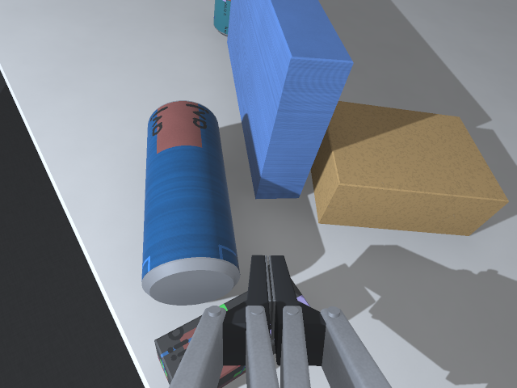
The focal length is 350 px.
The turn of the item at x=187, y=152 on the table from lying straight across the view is 80°.
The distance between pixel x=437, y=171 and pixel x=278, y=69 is 0.14 m.
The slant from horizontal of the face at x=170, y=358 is 0°.
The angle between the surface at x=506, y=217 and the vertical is 90°.
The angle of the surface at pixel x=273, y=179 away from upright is 0°.
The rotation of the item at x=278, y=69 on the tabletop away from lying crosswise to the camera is 81°.
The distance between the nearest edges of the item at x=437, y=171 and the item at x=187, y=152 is 0.07 m.
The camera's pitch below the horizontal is 50°.
